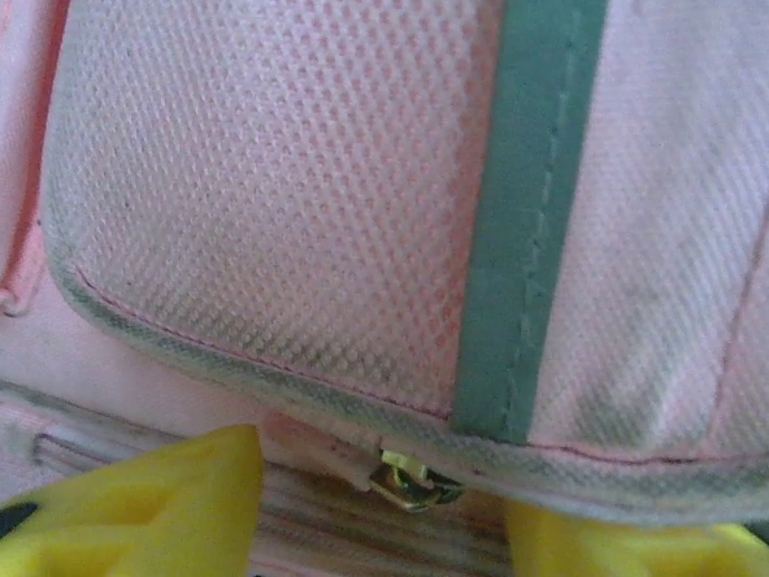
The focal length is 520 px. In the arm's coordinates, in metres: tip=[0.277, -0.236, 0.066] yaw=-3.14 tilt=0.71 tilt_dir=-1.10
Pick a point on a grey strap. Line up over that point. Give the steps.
Grey strap: pixel (531, 187)
Going straight down, the gripper lands at: (380, 455)
Gap right in the picture ~ 0.031 m
Gap up in the picture ~ 0.038 m
Picture right, in the arm's axes = (cos(yaw), sin(yaw)) = (cos(-3.14), sin(-3.14)) = (-1.000, -0.002)
Picture up, in the arm's axes = (-sin(yaw), cos(yaw)) = (0.002, -1.000)
Move = gap right * picture right + gap up * picture up = 0.031 * (-1.000, -0.002) + 0.038 * (0.002, -1.000) = (-0.031, -0.038) m
Goal = tip + move = (0.277, -0.236) + (-0.031, -0.038) = (0.246, -0.274) m
Distance to move = sqrt((-0.031)**2 + (-0.038)**2) = 0.049 m
Already lined up (within 0.02 m)? 0.049 >= 0.02, so no
